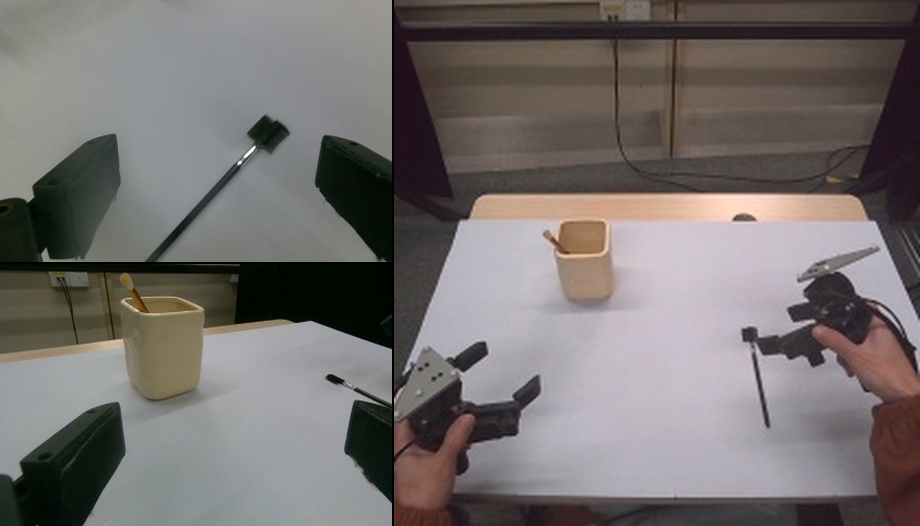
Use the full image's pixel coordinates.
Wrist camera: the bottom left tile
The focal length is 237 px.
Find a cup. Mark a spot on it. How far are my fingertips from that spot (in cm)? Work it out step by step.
Where the fingertips would meet: at (231, 410), depth: about 11.4 cm
Cup: at (162, 346), depth: about 26.0 cm
Forward = object depth - fingertip depth = 26.0 - 11.4 = 14.6 cm
Right of the fingertips: about -6.4 cm
Down from the fingertips: about -6.1 cm
Straight-line distance = sqrt(forward^2 + right^2 + down^2) = sqrt(14.6^2 + (-6.4)^2 + (-6.1)^2) = 17.1 cm
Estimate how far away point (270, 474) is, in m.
0.222
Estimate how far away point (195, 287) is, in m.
1.662
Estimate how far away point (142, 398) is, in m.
0.306
